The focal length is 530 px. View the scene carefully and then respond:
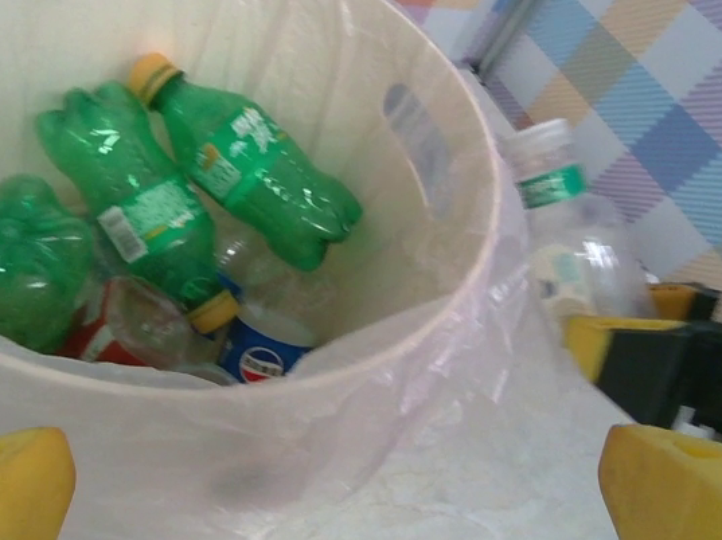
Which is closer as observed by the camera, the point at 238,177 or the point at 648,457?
the point at 648,457

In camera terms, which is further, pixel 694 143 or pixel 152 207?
pixel 694 143

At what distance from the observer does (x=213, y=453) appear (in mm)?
131

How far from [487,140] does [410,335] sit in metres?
0.119

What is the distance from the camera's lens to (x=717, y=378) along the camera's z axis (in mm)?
275

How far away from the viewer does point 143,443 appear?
0.125 meters

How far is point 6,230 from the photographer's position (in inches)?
7.66

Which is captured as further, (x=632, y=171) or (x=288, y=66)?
(x=632, y=171)

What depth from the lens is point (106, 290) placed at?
11.04 inches

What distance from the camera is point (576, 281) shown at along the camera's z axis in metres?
0.331

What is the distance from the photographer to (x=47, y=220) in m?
0.205

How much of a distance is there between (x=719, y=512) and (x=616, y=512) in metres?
0.026

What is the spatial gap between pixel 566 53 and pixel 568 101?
2.90 inches

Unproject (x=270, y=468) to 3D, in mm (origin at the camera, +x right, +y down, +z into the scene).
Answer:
(-24, 52, 139)

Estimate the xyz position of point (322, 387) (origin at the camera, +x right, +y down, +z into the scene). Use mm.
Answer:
(-10, 31, 139)

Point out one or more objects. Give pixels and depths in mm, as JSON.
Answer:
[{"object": "blue-label bottle", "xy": [260, 352], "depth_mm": 333}, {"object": "pale round bucket", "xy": [352, 388], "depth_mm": 144}]

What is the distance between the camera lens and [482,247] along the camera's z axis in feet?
0.656

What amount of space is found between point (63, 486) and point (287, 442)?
58 millimetres
